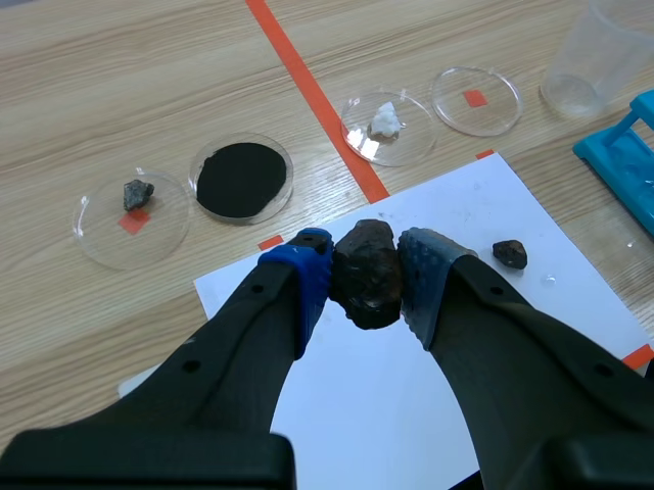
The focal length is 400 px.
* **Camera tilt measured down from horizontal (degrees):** 64
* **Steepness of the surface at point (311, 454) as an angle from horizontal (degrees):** 2
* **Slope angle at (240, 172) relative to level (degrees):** 2
